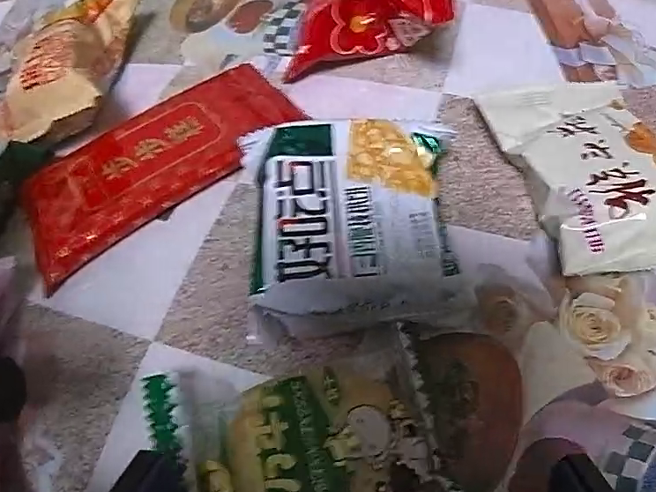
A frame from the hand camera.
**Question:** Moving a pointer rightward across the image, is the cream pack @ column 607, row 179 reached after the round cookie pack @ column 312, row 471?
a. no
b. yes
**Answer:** b. yes

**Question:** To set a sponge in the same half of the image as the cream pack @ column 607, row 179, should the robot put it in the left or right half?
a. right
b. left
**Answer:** a. right

